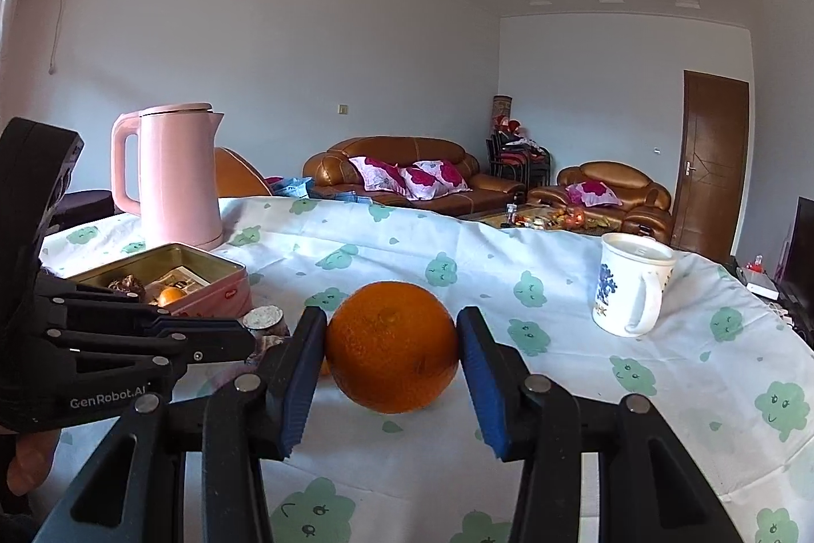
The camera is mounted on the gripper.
Would turning the camera right reduce the error in centring the white mug at (637, 265)? yes
Someone behind the camera has a finger on the small orange at (390, 340). Should I tell them to slide it left or right to reach the pink kettle at (177, 208)? left
Suppose a person claims the pink kettle at (177, 208) is closer to the lens than the small orange at (390, 340). Is that person wrong or right? wrong
In the camera image, which way should you move to go from the white mug at (637, 265) toward the small orange at (390, 340), left or right? left
Which side edge of the image is the pink kettle at (177, 208) not close to, left or right? right
